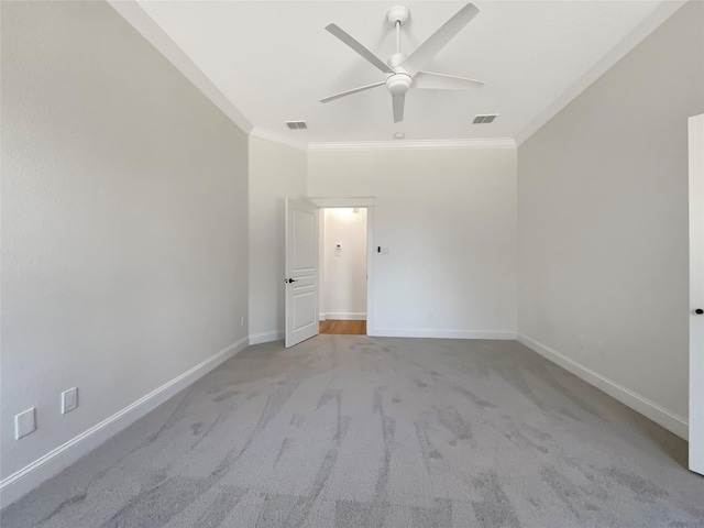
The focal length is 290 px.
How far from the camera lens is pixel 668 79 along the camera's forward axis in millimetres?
2029

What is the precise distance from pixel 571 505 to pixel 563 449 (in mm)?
497

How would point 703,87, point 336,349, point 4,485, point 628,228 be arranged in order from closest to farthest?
point 4,485
point 703,87
point 628,228
point 336,349

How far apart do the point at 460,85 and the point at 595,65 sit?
4.69ft

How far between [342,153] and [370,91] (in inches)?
60.1

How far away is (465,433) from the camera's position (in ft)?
6.45

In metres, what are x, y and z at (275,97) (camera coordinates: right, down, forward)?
(-0.85, -1.84, 3.16)

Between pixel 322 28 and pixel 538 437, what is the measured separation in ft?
11.0

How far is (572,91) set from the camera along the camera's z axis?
2.94 metres

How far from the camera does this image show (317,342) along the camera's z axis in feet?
13.7

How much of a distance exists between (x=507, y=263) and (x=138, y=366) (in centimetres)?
455

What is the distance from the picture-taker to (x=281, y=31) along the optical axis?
222 cm

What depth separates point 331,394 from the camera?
254 cm

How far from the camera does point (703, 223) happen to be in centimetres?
152

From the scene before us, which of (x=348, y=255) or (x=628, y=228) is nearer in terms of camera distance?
(x=628, y=228)

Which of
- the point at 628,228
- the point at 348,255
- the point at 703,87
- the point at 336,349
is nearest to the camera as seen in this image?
the point at 703,87

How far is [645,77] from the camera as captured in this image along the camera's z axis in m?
2.20

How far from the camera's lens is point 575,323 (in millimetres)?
2984

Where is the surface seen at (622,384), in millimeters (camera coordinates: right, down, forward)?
(2270, 1012, 2402)

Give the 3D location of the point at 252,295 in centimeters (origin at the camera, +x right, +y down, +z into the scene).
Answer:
(-138, 44, 397)

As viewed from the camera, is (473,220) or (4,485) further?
(473,220)

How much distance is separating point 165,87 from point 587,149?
3.91m

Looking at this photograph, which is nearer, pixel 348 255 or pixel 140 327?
pixel 140 327
